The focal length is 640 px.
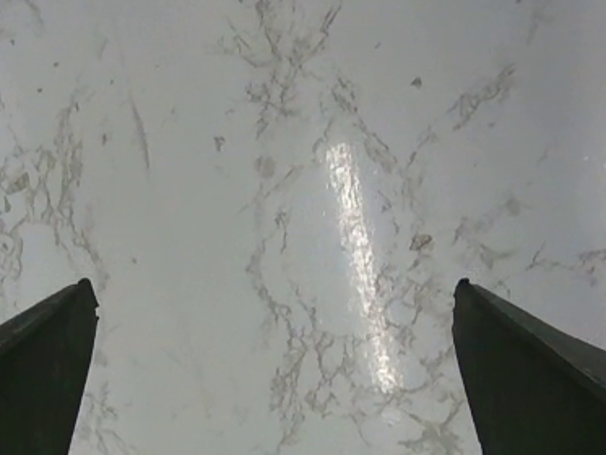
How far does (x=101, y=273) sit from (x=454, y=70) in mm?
263

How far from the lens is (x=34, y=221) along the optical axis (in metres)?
0.440

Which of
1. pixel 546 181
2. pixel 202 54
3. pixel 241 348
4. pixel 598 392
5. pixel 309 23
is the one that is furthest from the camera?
pixel 241 348

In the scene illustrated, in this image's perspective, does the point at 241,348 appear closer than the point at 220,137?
No

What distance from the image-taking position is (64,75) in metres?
0.401

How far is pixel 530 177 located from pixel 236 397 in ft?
0.733

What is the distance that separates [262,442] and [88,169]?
20.9cm

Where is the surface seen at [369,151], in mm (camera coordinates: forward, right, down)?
(335, 35, -40)

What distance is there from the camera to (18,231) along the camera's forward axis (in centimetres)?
44.7

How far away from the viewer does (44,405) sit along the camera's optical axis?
4.58 inches

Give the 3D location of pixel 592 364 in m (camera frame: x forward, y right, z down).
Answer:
(0.097, 0.043, 0.021)

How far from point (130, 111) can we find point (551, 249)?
25.2cm

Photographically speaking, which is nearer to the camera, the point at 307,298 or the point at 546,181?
the point at 546,181

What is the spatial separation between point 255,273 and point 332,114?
0.106 m

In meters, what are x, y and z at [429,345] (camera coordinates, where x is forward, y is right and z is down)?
(0.348, 0.068, 0.063)

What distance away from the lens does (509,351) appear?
0.378ft

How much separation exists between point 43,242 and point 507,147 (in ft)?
1.033

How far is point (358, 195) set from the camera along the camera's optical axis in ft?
1.127

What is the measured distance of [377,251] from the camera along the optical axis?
347 millimetres

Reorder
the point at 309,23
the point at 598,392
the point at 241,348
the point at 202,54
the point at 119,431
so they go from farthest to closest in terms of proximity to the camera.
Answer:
the point at 119,431 → the point at 241,348 → the point at 202,54 → the point at 309,23 → the point at 598,392

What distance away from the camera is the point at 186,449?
1.420 ft

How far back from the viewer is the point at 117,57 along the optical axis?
38.2 cm

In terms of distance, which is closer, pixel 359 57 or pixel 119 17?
pixel 359 57
